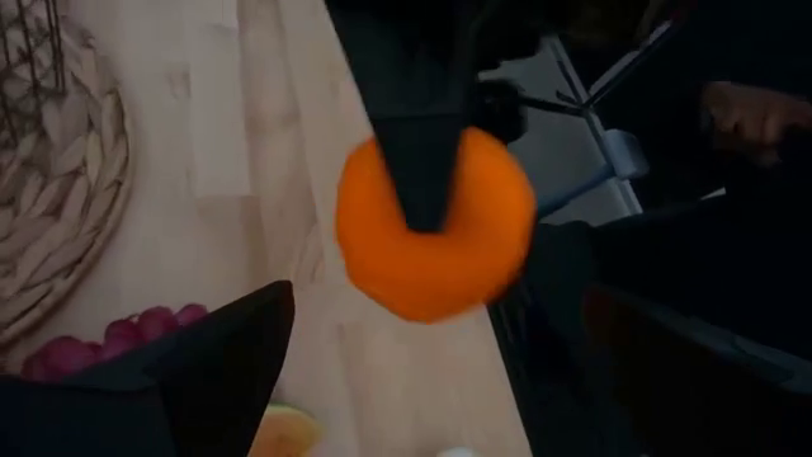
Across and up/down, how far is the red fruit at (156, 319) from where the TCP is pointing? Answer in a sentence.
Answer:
In the wrist camera view, aligning the jaws with the red fruit at (156, 319) takes a move of 156 millimetres to the left and 72 millimetres down.
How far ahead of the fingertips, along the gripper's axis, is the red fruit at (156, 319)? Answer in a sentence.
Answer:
Moving straight along its axis, the tool tip reaches the level of the red fruit at (156, 319) after 107 millimetres.
